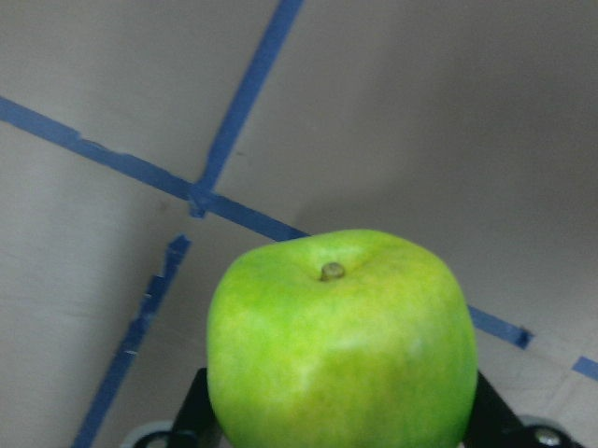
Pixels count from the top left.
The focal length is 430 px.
which is deeper the surface at (394, 346) or the surface at (14, 58)
Use a full sentence.
Of the surface at (394, 346) and the surface at (14, 58), the one farther from the camera is the surface at (14, 58).
Distance of the surface at (160, 280) from the lens (inches)? Use a full sentence.
Seen from the camera, the surface at (160, 280) lies at a depth of 8.6 inches.
Tell me how far into the scene the surface at (297, 254) sits, measured from the camera. Use inches. Use a full sentence.
The surface at (297, 254) appears at a camera distance of 6.0 inches.
Need depth of the surface at (315, 397) from the camera. Use inches. Use a full sentence.
The camera sees the surface at (315, 397) at a depth of 4.5 inches.
Report the point-to-point distance between the surface at (81, 72) and the surface at (394, 346). Use inches. Use a full sentence.
Measured in 3D, the distance from the surface at (81, 72) to the surface at (394, 346) is 7.0 inches.
What depth does the camera see the surface at (535, 327) at (inches)? Use a full sentence.
The camera sees the surface at (535, 327) at a depth of 9.6 inches.
How far off is the surface at (81, 72) from whoever took this picture (inches)? Use a full sentence.
From where the picture was taken, the surface at (81, 72) is about 7.7 inches away.
